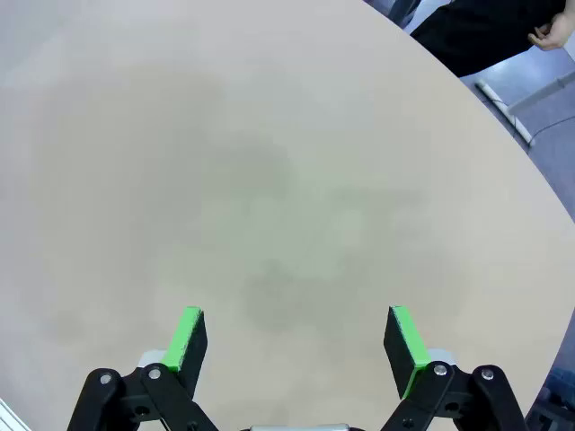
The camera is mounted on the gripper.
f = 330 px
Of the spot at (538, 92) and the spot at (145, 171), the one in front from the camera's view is the spot at (145, 171).
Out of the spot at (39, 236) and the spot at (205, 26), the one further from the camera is the spot at (205, 26).
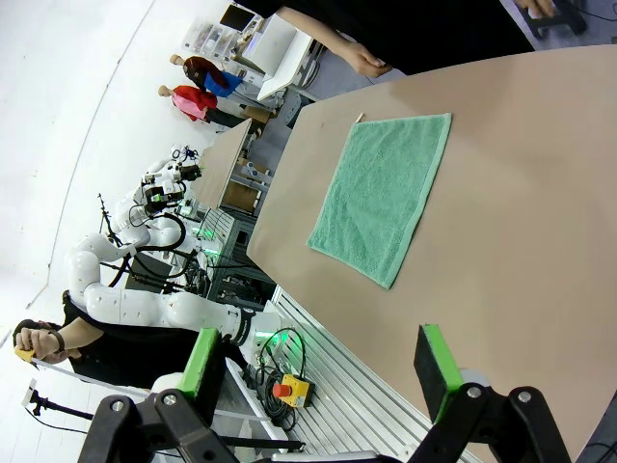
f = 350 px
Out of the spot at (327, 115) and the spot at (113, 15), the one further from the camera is the spot at (113, 15).
